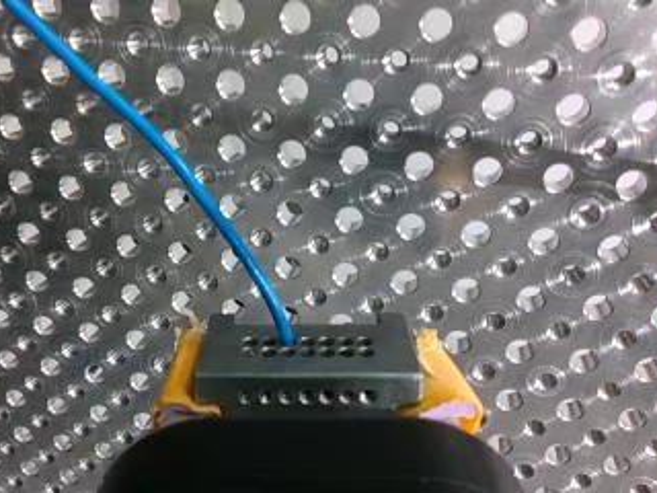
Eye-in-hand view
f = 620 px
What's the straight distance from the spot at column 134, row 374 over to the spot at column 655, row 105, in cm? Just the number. 20.3
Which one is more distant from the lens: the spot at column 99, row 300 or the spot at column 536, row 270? spot at column 99, row 300
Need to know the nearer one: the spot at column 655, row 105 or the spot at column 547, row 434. spot at column 655, row 105
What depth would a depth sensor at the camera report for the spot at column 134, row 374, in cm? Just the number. 24.6
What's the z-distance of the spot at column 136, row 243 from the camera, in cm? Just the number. 22.2
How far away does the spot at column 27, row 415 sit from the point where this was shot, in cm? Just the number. 26.6
